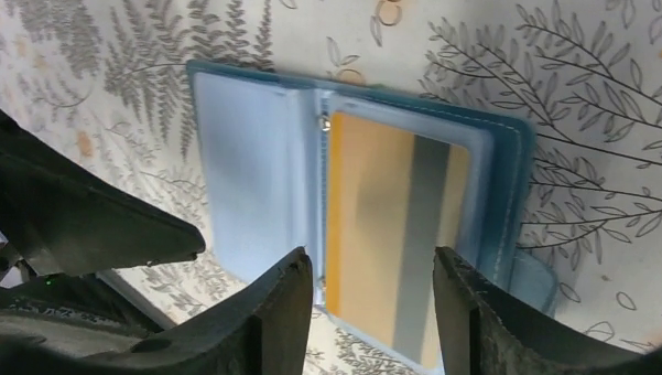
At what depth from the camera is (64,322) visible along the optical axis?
146mm

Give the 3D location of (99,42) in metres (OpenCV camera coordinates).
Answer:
(-0.131, -0.083, 0.286)

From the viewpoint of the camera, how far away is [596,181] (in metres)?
0.123

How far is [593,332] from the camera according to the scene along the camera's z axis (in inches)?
5.32

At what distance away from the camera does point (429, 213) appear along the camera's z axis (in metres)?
0.151

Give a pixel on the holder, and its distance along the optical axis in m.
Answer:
(243, 151), 0.199 m

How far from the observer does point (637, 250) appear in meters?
0.121

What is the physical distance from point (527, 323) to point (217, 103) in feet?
0.509

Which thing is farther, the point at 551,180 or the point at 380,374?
the point at 380,374

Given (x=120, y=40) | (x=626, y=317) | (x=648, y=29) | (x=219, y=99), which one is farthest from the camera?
(x=120, y=40)

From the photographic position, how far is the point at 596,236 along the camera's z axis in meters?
0.127

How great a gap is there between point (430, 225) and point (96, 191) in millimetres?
124

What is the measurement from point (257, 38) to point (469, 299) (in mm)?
142

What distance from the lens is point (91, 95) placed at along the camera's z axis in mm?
313

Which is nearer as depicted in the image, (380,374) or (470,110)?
(470,110)

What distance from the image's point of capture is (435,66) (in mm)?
146

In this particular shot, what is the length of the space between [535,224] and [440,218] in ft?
0.095

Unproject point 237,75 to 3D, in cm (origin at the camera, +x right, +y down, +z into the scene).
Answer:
(-3.6, -4.4, 19.4)

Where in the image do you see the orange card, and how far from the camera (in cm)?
(388,205), 16.1 cm
